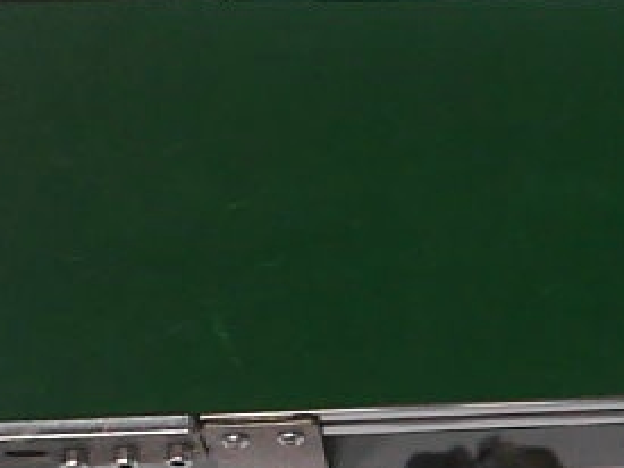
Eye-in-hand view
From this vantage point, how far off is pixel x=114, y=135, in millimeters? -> 366 mm
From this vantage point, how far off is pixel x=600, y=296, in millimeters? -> 326 mm
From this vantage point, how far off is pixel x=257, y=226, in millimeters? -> 346 mm
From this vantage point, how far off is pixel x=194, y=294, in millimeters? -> 336 mm
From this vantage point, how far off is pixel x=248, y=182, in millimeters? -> 354 mm
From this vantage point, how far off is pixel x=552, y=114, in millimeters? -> 358 mm
